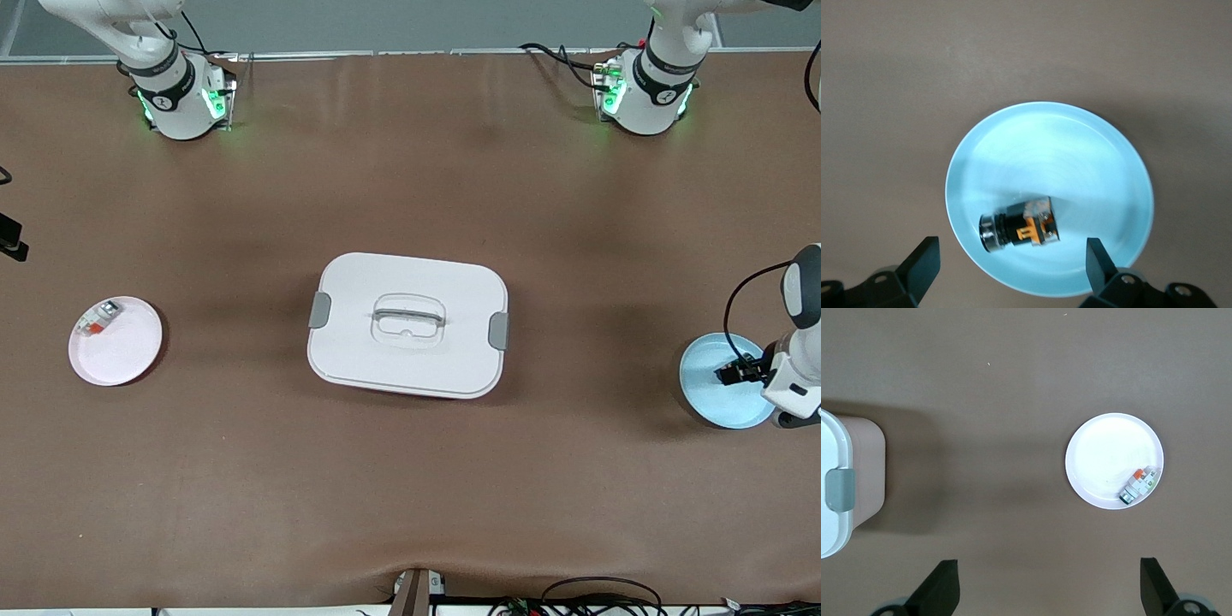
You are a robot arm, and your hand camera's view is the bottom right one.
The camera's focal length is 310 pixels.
Is the box near 833,486 located at the right of the gripper, in this picture? Answer in JSON.
Answer: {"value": false}
Ignoring left-right and up-down, how far ahead of the fingers along the approach axis is the box near 833,486, in centimeters? Round it. Answer in JSON.
Answer: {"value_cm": 29}
